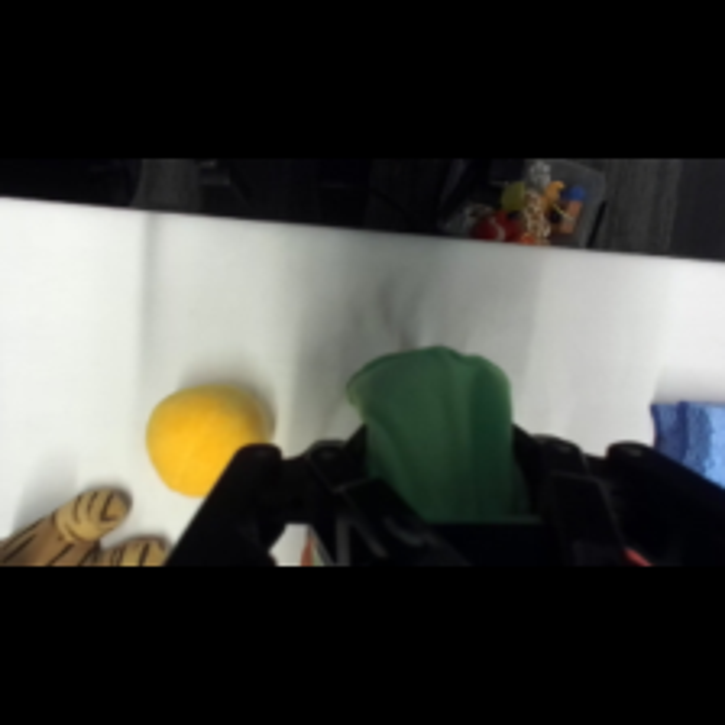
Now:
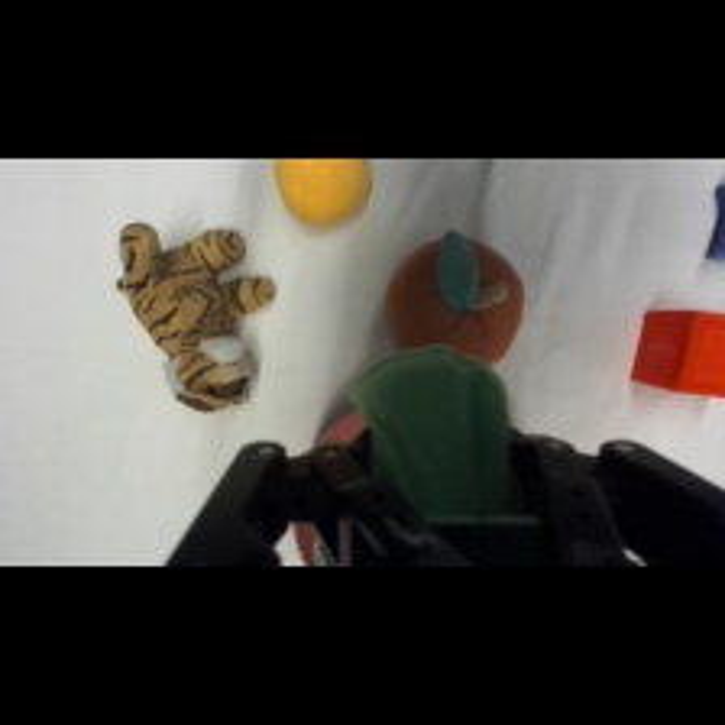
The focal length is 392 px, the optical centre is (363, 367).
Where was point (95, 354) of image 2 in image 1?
out of view
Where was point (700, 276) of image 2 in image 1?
hidden
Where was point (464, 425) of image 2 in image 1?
moved
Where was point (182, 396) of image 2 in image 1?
out of view
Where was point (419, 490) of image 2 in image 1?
moved
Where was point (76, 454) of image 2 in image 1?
out of view
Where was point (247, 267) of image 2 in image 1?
[133, 524]
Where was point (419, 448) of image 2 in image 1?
moved
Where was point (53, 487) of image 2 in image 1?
out of view
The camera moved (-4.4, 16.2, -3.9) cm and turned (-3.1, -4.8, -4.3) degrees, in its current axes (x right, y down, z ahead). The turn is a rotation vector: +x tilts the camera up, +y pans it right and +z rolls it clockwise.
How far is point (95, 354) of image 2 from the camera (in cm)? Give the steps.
Match in image 1: out of view, so can't triangulate
Depth by eye ≈ 33.5 cm
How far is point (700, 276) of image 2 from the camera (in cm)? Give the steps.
Match in image 1: hidden, so can't triangulate
Depth by eye ≈ 30.3 cm
